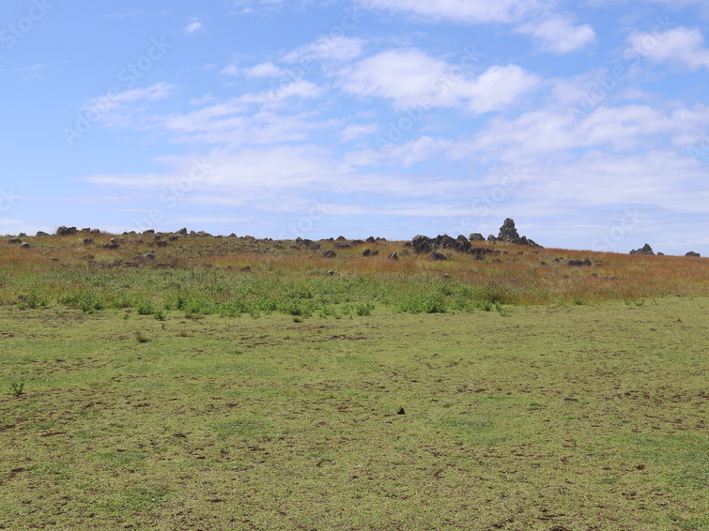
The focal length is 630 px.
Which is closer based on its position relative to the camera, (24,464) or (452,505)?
(452,505)

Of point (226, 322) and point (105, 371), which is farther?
point (226, 322)

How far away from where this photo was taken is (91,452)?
219 inches

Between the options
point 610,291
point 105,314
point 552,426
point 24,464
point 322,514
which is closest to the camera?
point 322,514

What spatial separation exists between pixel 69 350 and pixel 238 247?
1083 inches

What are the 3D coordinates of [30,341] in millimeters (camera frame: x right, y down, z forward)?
(-5536, 1306, 10877)

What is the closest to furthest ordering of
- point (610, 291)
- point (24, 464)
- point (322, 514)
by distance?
1. point (322, 514)
2. point (24, 464)
3. point (610, 291)

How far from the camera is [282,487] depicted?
481 centimetres

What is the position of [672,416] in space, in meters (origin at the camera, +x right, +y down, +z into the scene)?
(3.42, 1.62, 6.75)

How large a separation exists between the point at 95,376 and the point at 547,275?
2023cm

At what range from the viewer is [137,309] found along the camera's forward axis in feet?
49.2

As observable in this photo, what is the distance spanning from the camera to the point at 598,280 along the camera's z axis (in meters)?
22.6

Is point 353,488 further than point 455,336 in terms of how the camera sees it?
No

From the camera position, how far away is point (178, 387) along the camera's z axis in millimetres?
7946

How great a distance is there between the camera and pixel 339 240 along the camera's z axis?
1690 inches

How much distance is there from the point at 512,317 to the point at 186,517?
38.7 feet

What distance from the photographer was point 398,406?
716 cm

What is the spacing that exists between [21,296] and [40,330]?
4.80 meters

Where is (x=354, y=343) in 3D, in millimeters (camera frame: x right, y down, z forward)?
(3, 1402, 11292)

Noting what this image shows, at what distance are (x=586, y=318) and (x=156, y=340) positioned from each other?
31.6 feet

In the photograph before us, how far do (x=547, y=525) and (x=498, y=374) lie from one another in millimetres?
4709

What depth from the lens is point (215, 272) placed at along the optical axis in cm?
2432

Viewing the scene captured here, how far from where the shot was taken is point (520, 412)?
6.88 metres
